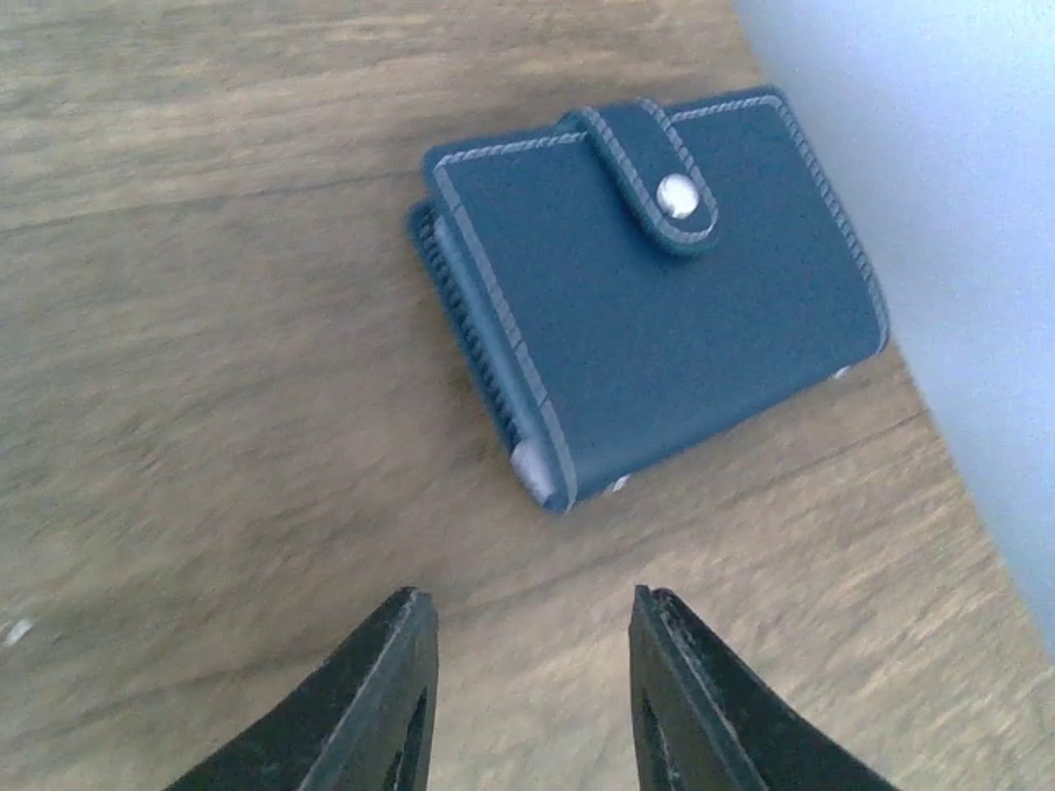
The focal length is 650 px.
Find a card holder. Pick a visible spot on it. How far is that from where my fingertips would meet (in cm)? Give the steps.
Where the fingertips would meet: pixel (534, 627), depth ~ 9.5 cm
Card holder: pixel (660, 312), depth ~ 14.3 cm
Ahead = object depth - fingertip depth = 14.3 - 9.5 = 4.8 cm
Right of the fingertips ~ 2.9 cm
Down from the fingertips ~ -5.3 cm
Straight-line distance = sqrt(ahead**2 + right**2 + down**2) = sqrt(4.8**2 + 2.9**2 + (-5.3)**2) = 7.7 cm
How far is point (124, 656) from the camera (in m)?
0.108
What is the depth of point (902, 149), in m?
0.232
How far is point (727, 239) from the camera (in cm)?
15.6
